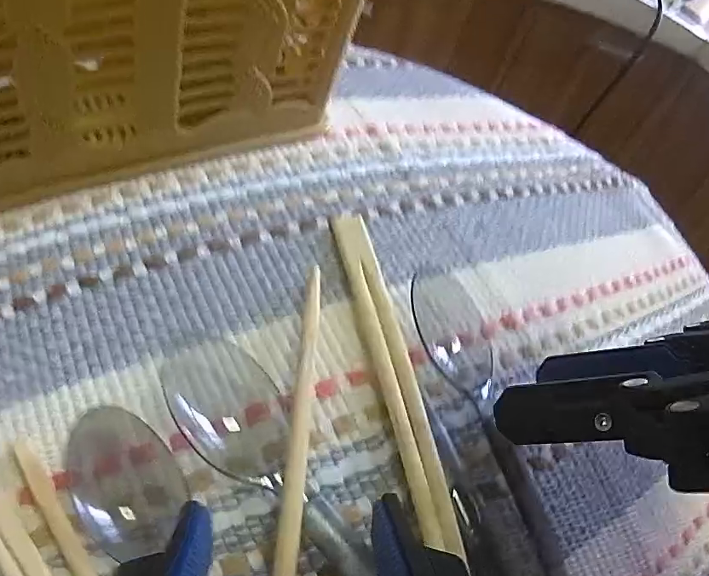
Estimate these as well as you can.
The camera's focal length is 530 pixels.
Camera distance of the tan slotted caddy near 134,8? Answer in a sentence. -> It's roughly 15.2cm from the lens.
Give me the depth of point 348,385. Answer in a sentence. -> The depth is 17.7cm.
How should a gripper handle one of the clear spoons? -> Grip it gently by the handle so the thin plastic doesn't crack.
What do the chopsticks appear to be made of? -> Light wood or bamboo
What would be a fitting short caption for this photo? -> Utensils laid out on a striped cloth
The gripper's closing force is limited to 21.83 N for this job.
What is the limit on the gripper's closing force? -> 21.83 N
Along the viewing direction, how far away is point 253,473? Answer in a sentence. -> The camera is 14.9cm from point 253,473.
